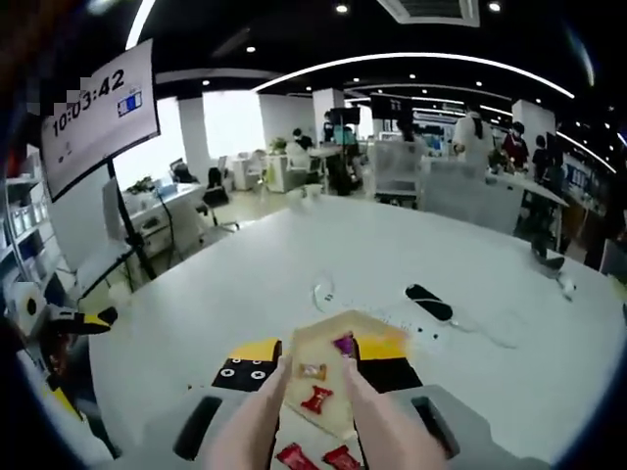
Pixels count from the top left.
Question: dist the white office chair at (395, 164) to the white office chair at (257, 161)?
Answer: 325.1 centimeters.

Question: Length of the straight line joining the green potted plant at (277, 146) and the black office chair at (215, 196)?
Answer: 227.4 centimeters.

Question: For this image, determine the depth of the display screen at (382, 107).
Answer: 207.2 centimeters.

